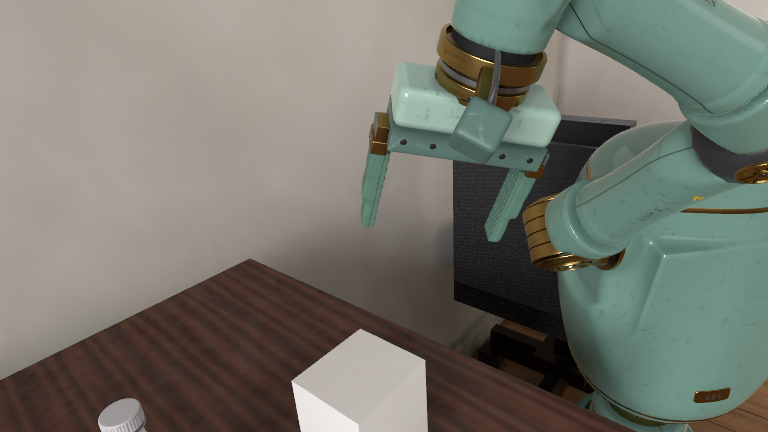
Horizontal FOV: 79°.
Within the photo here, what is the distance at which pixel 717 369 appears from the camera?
0.74 m

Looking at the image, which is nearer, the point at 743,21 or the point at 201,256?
the point at 743,21

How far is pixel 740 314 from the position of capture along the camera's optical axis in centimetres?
70.0

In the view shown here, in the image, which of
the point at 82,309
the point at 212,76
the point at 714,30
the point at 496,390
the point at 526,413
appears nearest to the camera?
the point at 714,30

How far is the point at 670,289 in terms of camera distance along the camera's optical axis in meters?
0.68

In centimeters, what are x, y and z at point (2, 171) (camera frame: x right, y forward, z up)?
(-58.7, 72.3, 6.8)

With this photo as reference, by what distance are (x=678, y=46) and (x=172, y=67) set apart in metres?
0.85

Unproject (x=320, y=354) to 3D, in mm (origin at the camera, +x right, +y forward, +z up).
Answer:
(-89, 655, -193)

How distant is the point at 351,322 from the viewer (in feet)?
2.36

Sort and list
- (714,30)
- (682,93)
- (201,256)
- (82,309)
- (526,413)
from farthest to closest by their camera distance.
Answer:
(201,256)
(82,309)
(526,413)
(682,93)
(714,30)

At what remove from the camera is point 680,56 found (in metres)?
0.29

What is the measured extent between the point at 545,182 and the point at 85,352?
3.601ft

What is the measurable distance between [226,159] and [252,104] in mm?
135

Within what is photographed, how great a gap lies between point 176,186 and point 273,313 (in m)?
0.37

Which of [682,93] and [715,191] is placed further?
[715,191]

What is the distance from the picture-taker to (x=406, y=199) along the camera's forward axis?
5.134 feet

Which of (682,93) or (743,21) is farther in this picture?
(682,93)

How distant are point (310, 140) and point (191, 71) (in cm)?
34.3

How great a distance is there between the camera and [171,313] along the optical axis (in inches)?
30.42

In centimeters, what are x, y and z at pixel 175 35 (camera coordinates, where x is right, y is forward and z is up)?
(-39.0, 87.9, 33.7)

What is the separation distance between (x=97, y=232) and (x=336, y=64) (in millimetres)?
675

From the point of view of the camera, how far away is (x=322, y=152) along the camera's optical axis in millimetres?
1228

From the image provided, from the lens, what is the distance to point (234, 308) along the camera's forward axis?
77.4 cm
